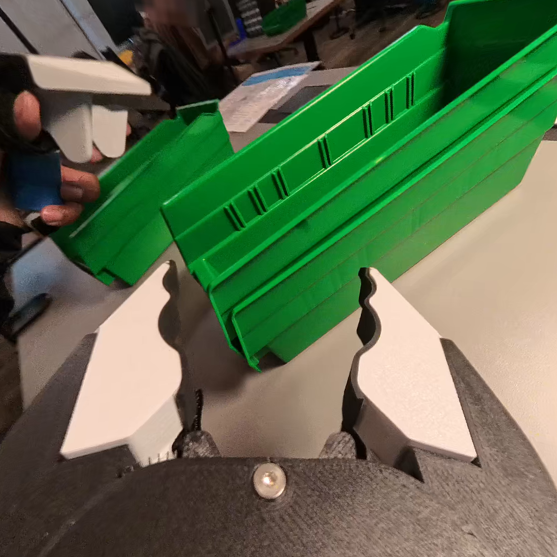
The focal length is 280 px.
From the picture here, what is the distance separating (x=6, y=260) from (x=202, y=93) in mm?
2123

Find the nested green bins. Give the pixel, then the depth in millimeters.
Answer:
(351, 211), 162 millimeters

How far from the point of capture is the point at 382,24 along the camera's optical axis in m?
3.325

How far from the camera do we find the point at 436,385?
0.074m

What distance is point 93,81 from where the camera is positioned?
173 mm

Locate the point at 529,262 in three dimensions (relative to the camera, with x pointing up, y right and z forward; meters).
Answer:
(0.011, 0.188, 0.214)

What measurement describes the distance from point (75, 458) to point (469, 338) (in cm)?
22.5

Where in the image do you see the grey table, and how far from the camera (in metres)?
[476,247], 0.237 metres

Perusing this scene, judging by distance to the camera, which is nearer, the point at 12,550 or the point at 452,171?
the point at 12,550

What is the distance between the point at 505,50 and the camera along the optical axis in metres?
0.217

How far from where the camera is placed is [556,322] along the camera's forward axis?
0.605 feet

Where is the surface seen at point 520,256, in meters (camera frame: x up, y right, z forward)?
(0.015, 0.185, 0.220)

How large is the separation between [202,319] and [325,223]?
0.193 m

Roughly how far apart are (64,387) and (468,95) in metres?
0.216

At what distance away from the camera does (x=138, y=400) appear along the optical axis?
0.214 feet

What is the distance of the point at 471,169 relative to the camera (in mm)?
194

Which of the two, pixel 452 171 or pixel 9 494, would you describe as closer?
pixel 9 494

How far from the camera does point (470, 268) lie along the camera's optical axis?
22.8 cm

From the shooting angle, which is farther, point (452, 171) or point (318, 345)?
point (318, 345)
